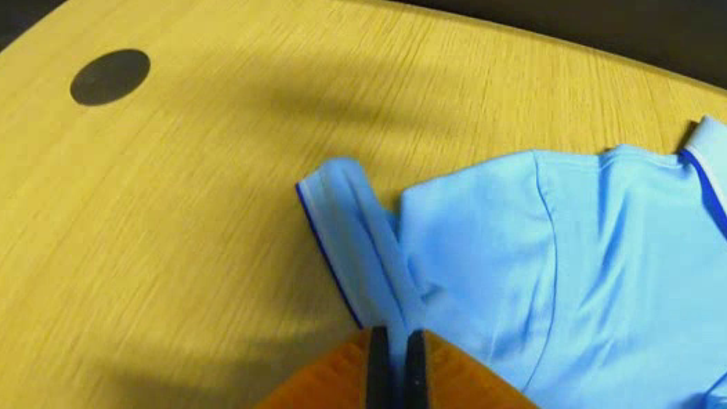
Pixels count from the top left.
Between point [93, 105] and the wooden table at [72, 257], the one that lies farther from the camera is point [93, 105].
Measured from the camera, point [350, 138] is 212 millimeters away.
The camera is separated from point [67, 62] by 241 millimeters.
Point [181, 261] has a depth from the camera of 181 millimeters.
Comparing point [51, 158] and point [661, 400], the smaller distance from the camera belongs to point [661, 400].
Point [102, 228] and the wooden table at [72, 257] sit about 23 millimeters from each other.
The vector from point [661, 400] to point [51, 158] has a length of 330 millimeters.
